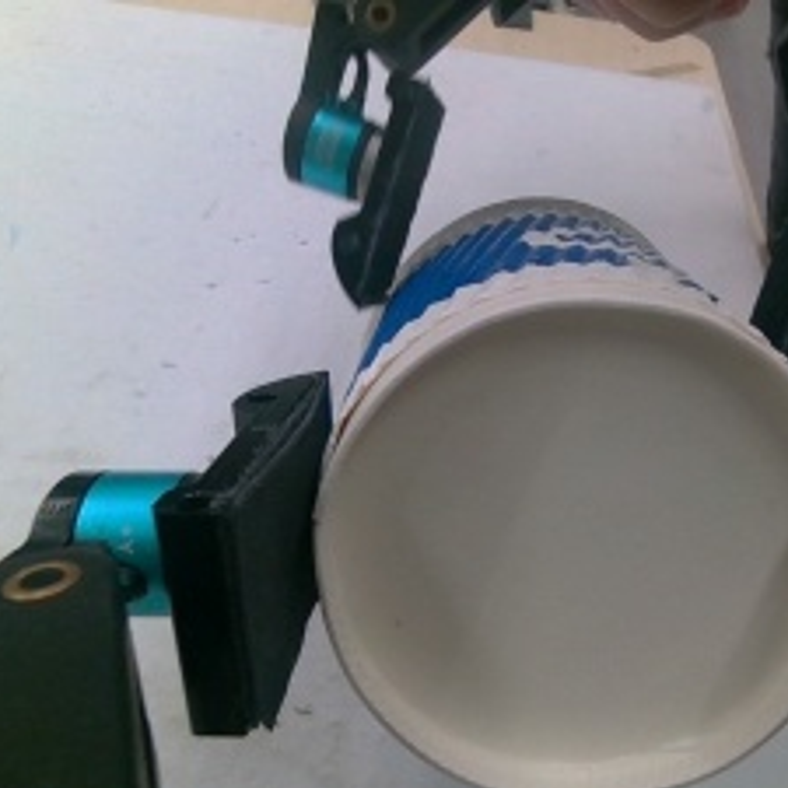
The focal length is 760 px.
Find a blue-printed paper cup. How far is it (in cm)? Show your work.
Position in the image: (590, 534)
Opposite edges: (394, 730), (741, 322)
Span in the image = sqrt((741 - 394)^2 + (730 - 322)^2) = 536 px
True span: about 6.0 cm
Distance = focal length * true span / span in the image = 760 * 6.0 / 536 = 8.5 cm
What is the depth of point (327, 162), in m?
0.134
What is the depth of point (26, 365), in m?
0.253
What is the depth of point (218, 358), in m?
0.264
